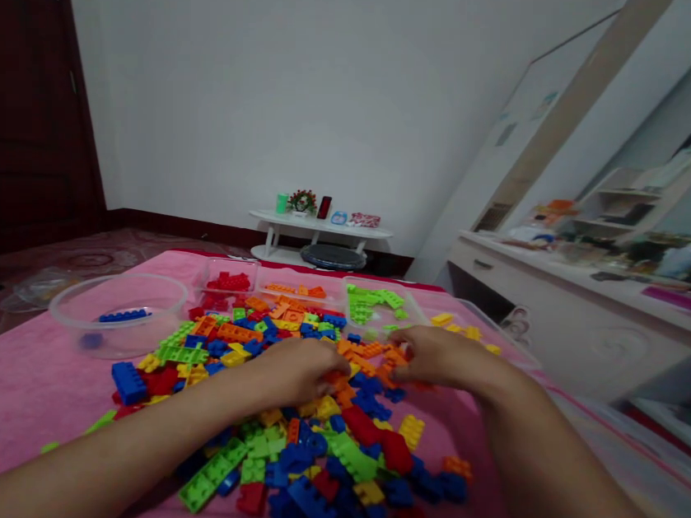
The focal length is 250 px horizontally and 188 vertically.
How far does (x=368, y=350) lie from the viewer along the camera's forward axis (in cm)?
40.3

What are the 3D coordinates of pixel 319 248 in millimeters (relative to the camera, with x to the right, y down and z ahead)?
(-143, -74, 1311)

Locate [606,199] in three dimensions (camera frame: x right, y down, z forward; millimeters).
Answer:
(1090, -335, 1385)

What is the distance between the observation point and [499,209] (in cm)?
148.6

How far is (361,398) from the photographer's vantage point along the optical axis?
0.963ft

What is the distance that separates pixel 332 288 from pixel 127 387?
1.486 feet

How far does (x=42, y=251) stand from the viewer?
1.456 m

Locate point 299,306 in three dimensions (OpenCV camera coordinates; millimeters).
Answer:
(-84, 113, 443)

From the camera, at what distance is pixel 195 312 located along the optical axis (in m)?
0.361

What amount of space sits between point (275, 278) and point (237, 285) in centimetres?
13.6

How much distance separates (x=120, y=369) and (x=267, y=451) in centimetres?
18.9

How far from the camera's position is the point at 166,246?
192.5cm

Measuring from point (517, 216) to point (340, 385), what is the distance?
1.548m

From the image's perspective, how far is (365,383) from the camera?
33.5 centimetres

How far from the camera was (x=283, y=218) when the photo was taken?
1.842m

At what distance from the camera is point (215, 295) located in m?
0.431

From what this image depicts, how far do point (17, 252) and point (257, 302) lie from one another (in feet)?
7.820
